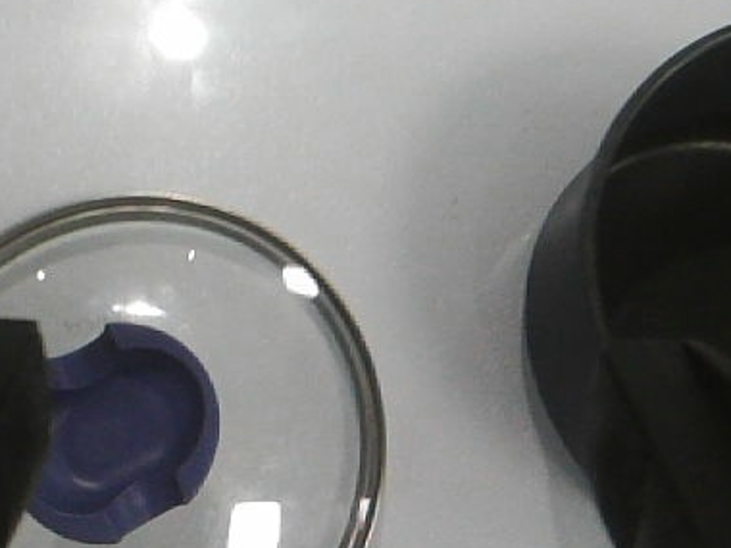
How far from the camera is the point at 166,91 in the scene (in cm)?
36.3

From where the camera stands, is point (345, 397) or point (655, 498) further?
point (345, 397)

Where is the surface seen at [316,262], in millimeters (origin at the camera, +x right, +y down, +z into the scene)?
(-18, -4, 354)

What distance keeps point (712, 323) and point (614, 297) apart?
0.037 meters

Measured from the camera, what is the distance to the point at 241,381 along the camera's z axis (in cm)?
34.0

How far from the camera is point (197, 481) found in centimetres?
27.5

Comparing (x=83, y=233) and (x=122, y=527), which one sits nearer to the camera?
(x=122, y=527)

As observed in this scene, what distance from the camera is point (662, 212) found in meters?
0.367

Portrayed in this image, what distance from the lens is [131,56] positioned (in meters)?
0.365

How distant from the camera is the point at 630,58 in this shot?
387 mm

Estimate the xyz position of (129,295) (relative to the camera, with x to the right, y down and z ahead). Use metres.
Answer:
(-0.086, 0.008, 0.342)

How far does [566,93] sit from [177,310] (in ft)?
0.580

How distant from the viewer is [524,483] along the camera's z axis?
343 mm

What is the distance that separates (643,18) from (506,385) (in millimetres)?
165

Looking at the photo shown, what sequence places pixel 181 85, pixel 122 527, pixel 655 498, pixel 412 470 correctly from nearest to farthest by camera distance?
pixel 655 498, pixel 122 527, pixel 412 470, pixel 181 85

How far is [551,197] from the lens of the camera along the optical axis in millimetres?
371

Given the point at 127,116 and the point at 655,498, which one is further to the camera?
the point at 127,116

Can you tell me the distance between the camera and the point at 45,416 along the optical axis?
106 mm

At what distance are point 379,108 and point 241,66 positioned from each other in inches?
2.28

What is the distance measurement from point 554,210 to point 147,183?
5.96 inches

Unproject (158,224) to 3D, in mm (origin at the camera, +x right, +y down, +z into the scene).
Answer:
(-77, -19, 349)

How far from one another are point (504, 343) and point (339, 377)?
62 millimetres

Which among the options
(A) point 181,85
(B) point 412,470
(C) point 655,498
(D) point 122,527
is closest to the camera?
(C) point 655,498
